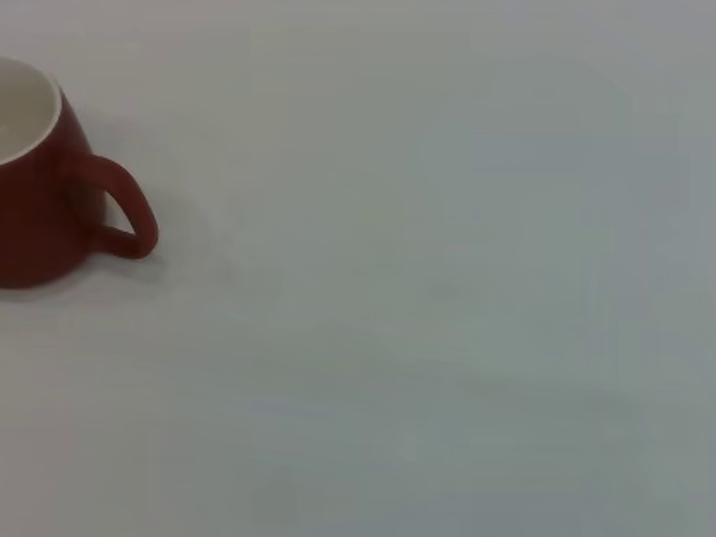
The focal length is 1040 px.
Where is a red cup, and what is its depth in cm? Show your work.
Pixel: (14, 184)
Edge pixels: (39, 71), (39, 283)
Size in pixels = 283 - 71 = 212 px
Real size ≈ 10.6 cm
Distance = focal length * real size / size in pixels = 1040 * 10.6 / 212 = 52.0 cm
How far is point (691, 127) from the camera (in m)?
0.655
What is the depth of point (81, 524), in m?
0.491
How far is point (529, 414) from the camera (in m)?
0.541
